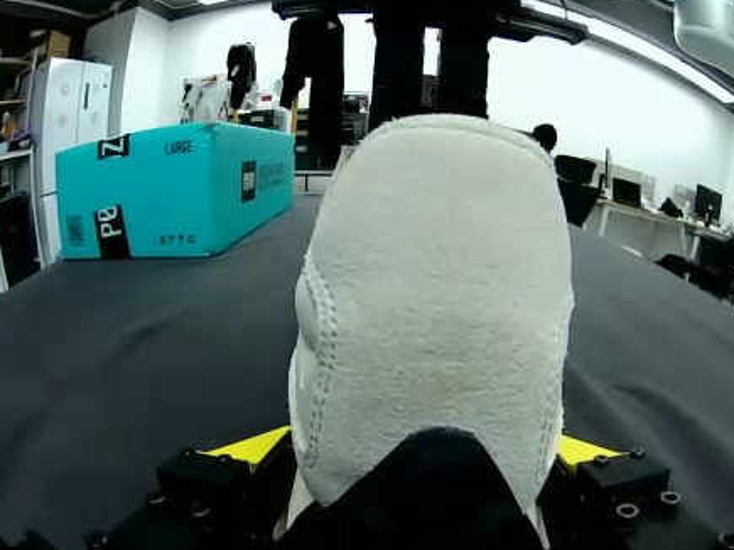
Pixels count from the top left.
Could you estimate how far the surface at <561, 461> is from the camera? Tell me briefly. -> Around 72 millimeters.
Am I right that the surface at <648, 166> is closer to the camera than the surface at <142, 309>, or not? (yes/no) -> No
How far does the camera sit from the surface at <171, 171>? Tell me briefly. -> 352 millimeters.
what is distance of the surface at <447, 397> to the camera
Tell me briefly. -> About 63 millimeters from the camera.
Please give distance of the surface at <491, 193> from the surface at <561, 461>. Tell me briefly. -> About 69 millimeters, straight-line.
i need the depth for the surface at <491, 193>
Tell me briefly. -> Approximately 66 millimeters.
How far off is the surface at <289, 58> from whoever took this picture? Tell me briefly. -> It's roughly 1864 millimeters from the lens.
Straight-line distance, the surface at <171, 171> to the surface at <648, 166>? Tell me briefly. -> The distance is about 4228 millimeters.
